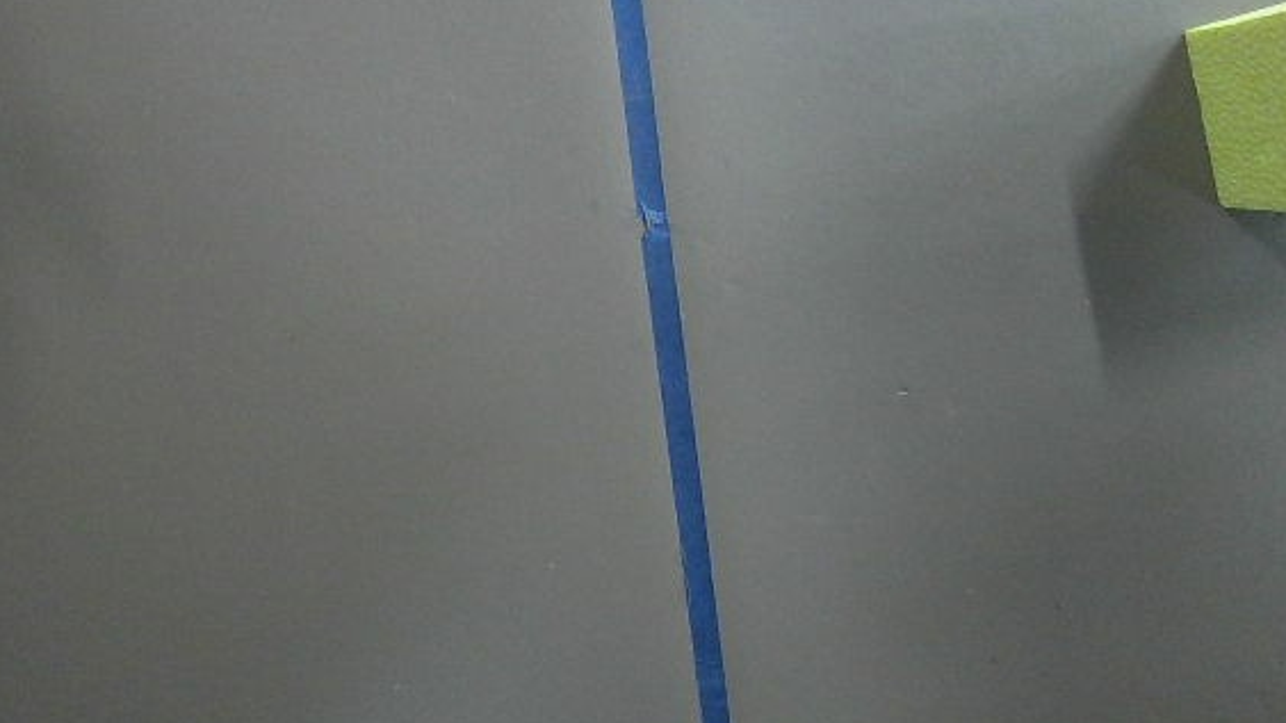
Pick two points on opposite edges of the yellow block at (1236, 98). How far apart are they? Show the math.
Actual span: about 6.1 cm
Edge pixels: (1236, 17), (1236, 208)
Span in the image = 208 - 17 = 191 px
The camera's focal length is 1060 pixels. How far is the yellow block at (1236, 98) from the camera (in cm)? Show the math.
Depth = focal length * actual span / span in the image = 1060 * 6.1 / 191 = 33.9 cm
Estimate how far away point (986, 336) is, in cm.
35.5
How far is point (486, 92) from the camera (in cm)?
34.9
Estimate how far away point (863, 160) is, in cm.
35.0
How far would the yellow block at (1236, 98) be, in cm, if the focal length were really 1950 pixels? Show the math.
Depth = focal length * actual span / span in the image = 1950 * 6.1 / 191 = 62.3 cm
